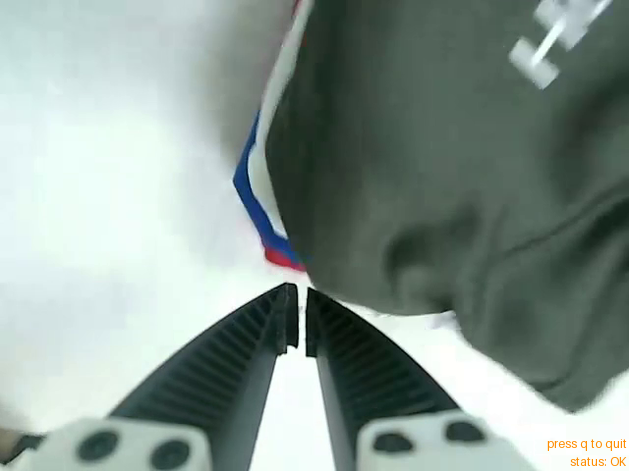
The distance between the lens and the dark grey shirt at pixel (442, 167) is 116 millimeters.
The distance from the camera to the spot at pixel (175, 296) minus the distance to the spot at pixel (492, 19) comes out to 106 millimeters.
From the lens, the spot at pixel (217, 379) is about 93 millimeters away.
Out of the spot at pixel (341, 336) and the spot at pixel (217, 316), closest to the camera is the spot at pixel (341, 336).
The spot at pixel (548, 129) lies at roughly 113 millimeters from the camera.
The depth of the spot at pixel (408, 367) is 96 millimeters.
